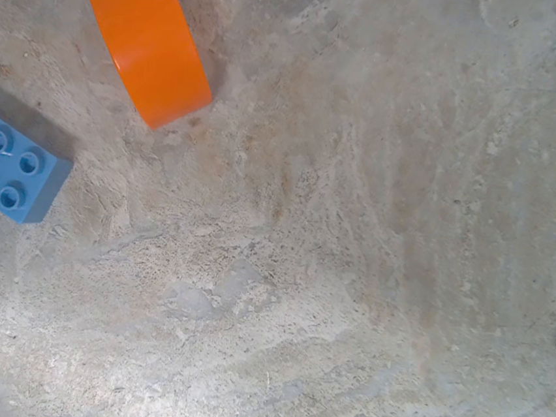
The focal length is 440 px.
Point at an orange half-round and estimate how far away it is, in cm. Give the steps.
Position in the image: (142, 21)
Edges: (111, 55), (187, 25)
Span in the image = sqrt((187 - 111)**2 + (55 - 25)**2) = 82 px
True span ~ 3.1 cm
Distance from the camera = focal length * true span / span in the image = 440 * 3.1 / 82 = 16.6 cm
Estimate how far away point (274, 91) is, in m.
0.203
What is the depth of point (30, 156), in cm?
19.0
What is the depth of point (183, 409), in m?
0.209
